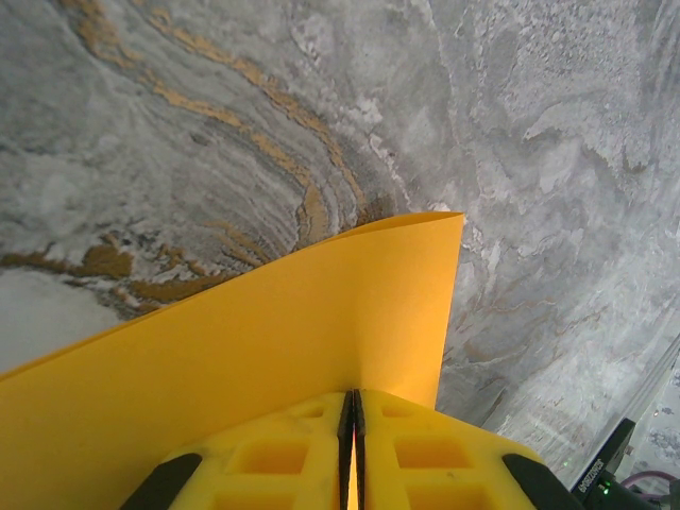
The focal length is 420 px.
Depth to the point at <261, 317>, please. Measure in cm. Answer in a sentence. Seen from the camera, the point at <261, 317> lies at a depth of 6.7 centimeters.
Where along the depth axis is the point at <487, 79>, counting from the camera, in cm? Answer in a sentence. The distance between the lens and the point at <487, 79> is 8.9 centimeters.
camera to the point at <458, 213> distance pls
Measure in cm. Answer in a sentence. In camera coordinates, the point at <458, 213> has a depth of 9.7 centimeters.
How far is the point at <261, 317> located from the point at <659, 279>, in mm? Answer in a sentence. In the real scene, the point at <261, 317> and the point at <659, 279> are separated by 336 millimeters, point to point.
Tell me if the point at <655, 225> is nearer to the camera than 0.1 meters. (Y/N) N
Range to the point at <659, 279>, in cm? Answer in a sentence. From the lens, the point at <659, 279> is about 30.0 centimeters away.
